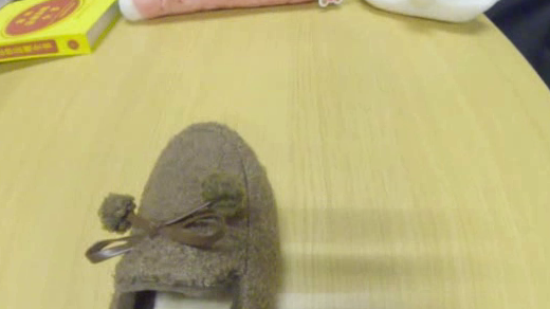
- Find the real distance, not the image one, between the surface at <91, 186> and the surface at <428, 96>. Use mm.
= 320
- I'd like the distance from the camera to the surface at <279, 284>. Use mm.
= 184
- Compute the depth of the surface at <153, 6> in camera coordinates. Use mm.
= 414
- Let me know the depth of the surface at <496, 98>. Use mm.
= 315
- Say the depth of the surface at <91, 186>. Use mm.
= 239
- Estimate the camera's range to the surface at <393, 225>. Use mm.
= 212
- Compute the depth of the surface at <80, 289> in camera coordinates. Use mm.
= 179
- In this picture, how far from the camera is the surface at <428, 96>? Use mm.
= 313
